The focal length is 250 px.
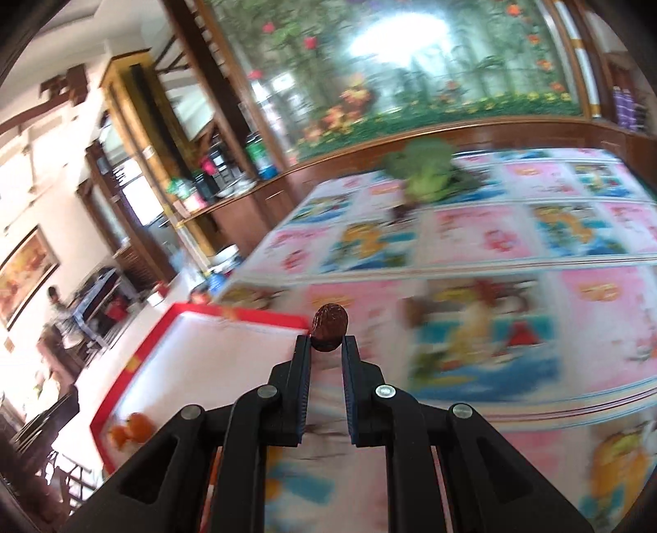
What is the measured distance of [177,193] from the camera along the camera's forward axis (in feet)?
5.22

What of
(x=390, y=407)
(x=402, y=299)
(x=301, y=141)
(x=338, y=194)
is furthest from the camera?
(x=301, y=141)

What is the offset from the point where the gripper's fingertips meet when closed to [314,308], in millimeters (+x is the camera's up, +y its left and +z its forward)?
(3, 13, 142)

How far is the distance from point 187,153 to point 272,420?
226.0 cm

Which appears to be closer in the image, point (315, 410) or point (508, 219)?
point (315, 410)

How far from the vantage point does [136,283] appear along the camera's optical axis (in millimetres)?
3360

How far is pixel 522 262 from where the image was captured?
0.627 feet

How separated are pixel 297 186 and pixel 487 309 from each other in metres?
1.35

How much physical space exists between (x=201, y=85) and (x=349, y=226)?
1486mm

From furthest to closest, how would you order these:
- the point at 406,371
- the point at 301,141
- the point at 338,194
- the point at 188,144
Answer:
1. the point at 188,144
2. the point at 301,141
3. the point at 338,194
4. the point at 406,371

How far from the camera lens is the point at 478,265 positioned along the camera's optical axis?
0.22m

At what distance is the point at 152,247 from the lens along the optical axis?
2904 mm

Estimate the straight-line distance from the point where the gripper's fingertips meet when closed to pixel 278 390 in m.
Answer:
0.06

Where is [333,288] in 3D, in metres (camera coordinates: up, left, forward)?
(-0.012, -0.009, 0.285)

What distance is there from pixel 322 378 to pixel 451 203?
0.981 feet

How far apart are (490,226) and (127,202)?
379.6 centimetres

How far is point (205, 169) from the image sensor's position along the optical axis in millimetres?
1648

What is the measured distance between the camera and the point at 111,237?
318.9 cm

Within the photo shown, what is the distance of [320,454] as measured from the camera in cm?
14.3

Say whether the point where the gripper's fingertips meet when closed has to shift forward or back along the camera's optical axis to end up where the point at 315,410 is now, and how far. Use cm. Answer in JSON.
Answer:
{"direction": "forward", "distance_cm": 4.5}

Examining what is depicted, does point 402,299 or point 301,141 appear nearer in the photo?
point 402,299

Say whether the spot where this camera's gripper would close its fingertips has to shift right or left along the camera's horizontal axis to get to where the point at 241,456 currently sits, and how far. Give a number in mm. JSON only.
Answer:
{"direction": "left", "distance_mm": 22}

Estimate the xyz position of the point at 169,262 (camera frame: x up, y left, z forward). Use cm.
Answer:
(20.9, 222.5, 312.1)

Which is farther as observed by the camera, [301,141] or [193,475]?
[301,141]

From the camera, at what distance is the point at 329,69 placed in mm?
931

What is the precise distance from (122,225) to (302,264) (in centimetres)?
363.5

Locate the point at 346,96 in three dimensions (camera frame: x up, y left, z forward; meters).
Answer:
(0.882, -0.102, 0.999)
